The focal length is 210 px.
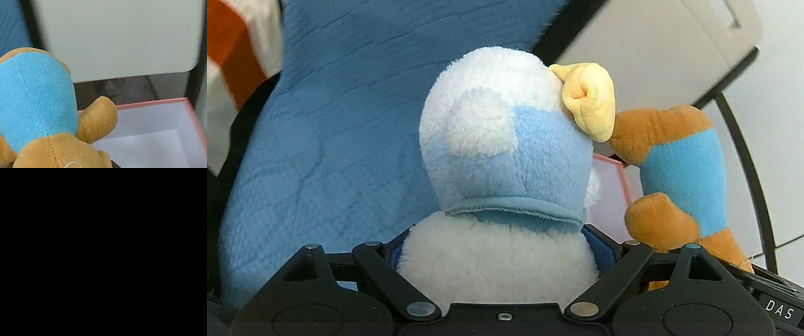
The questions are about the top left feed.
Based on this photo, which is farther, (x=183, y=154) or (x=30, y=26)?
(x=183, y=154)

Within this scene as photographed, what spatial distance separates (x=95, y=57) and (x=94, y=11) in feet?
0.259

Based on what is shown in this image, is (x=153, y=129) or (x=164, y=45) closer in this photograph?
(x=164, y=45)

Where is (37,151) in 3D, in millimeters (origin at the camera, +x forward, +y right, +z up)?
(102, -34, -35)

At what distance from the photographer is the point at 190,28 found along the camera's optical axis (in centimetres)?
32.9

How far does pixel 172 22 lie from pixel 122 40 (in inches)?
3.46

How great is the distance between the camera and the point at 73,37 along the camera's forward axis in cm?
33.7

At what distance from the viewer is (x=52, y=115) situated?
0.118 m

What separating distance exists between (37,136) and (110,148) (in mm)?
396

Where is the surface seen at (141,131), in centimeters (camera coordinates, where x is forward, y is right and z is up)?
(47.7, 8.9, -10.6)

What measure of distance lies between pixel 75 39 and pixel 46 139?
9.92 inches

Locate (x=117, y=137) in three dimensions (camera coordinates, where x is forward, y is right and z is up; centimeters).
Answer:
(48.9, 3.4, -12.5)

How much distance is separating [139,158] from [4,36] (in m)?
0.383

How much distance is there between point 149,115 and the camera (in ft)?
1.430

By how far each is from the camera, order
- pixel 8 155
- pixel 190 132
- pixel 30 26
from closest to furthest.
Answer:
pixel 8 155 → pixel 30 26 → pixel 190 132

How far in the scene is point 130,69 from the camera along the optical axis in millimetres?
369

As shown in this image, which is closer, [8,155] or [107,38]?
[8,155]

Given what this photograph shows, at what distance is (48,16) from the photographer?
31.5 cm

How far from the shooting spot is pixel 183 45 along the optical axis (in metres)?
0.346

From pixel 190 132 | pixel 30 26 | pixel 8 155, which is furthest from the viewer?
pixel 190 132

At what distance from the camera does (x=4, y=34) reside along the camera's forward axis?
34.4 centimetres

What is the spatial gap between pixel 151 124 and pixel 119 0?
277mm

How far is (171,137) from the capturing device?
0.474 m
